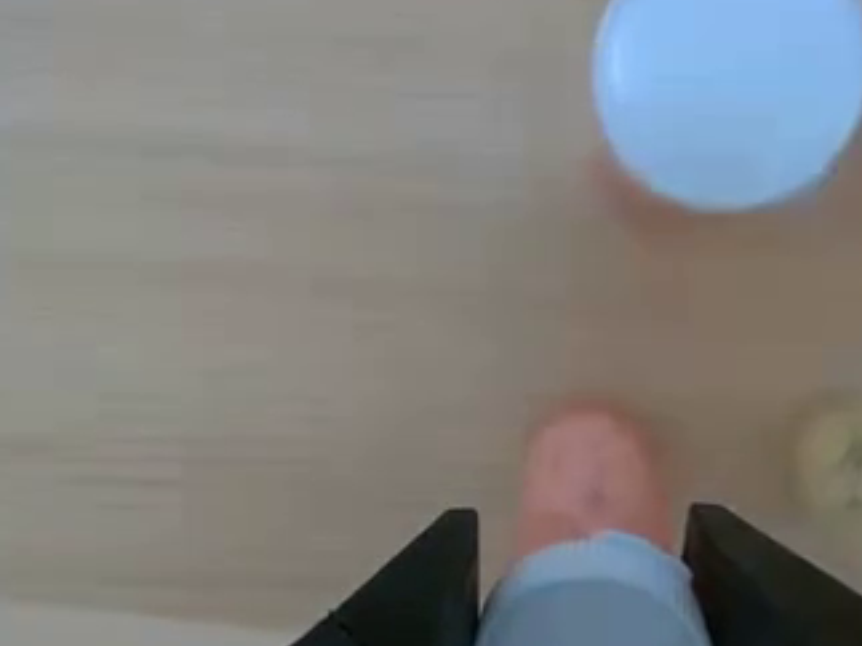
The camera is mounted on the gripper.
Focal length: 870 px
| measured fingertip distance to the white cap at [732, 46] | 6.0 cm |
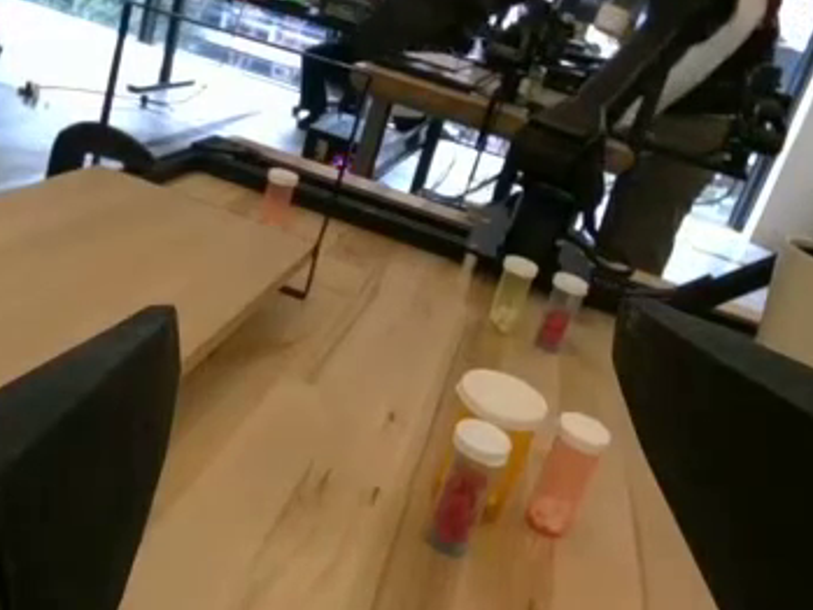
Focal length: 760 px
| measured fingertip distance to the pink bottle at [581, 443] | 31.3 cm |
